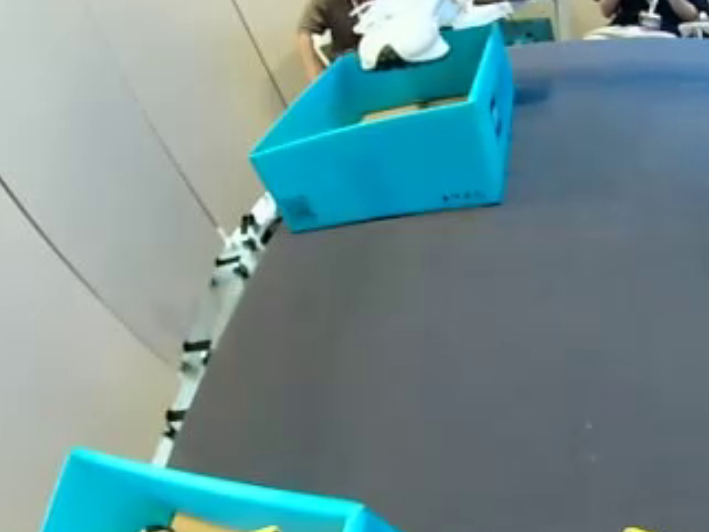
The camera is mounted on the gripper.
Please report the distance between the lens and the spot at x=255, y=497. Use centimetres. around 22 cm
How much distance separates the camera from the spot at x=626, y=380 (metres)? around 0.32 m
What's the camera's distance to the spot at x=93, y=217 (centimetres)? around 146 cm
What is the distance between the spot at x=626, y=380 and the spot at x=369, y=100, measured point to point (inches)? around 29 in
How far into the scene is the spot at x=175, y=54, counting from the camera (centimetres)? around 193 cm
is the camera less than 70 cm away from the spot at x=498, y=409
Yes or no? yes
